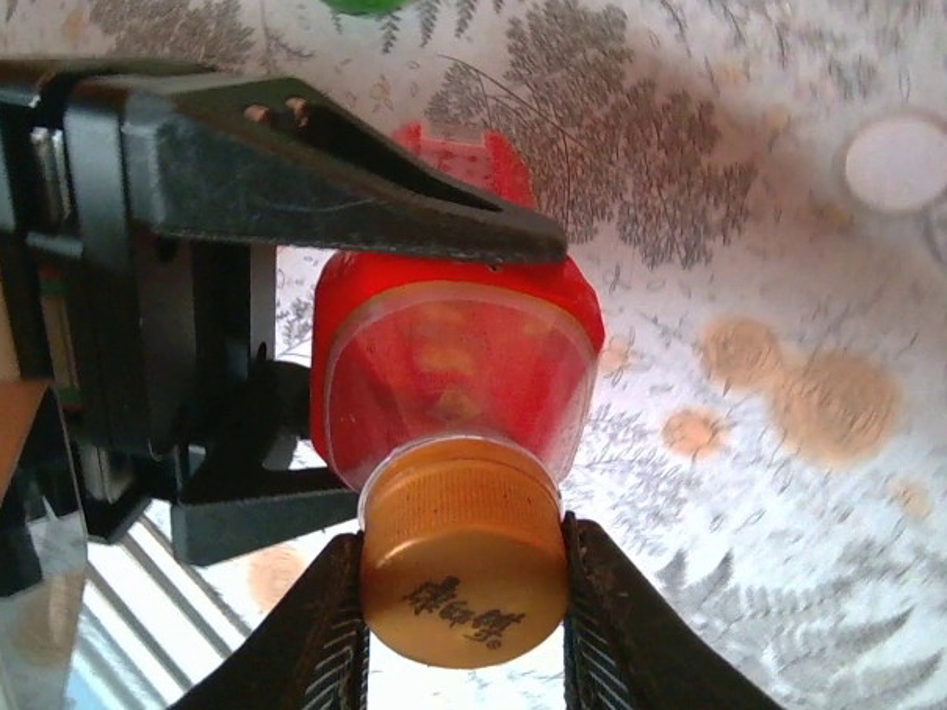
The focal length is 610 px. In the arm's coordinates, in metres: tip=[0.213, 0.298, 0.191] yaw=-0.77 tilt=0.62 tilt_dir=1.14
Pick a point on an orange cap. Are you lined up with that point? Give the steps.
Orange cap: pixel (454, 574)
Going straight down, the gripper lands at: (552, 465)
Error right in the picture ~ 0.003 m
Error up in the picture ~ 0.001 m
Picture right, in the arm's axes = (cos(yaw), sin(yaw)) = (cos(-0.77), sin(-0.77)) = (0.718, -0.696)
Picture up, in the arm's axes = (-sin(yaw), cos(yaw)) = (0.696, 0.718)
Move = error right * picture right + error up * picture up = 0.003 * (0.718, -0.696) + 0.001 * (0.696, 0.718) = (0.003, -0.001) m
New position = tip + move = (0.213, 0.298) + (0.003, -0.001) = (0.216, 0.297) m
Length of the move = sqrt(0.003**2 + (-0.001)**2) = 0.003 m
Lined up (within 0.02 m)? 0.003 < 0.02, so yes
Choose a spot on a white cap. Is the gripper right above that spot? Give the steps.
White cap: pixel (896, 160)
Going straight down, the gripper lands at: (552, 465)
Error right in the picture ~ 0.142 m
Error up in the picture ~ 0.121 m
Picture right, in the arm's axes = (cos(yaw), sin(yaw)) = (cos(-0.77), sin(-0.77)) = (0.718, -0.696)
Picture up, in the arm's axes = (-sin(yaw), cos(yaw)) = (0.696, 0.718)
Move = error right * picture right + error up * picture up = 0.142 * (0.718, -0.696) + 0.121 * (0.696, 0.718) = (0.186, -0.012) m
New position = tip + move = (0.213, 0.298) + (0.186, -0.012) = (0.399, 0.286) m
Length of the move = sqrt(0.186**2 + (-0.012)**2) = 0.186 m
Lined up (within 0.02 m)? 0.186 >= 0.02, so no
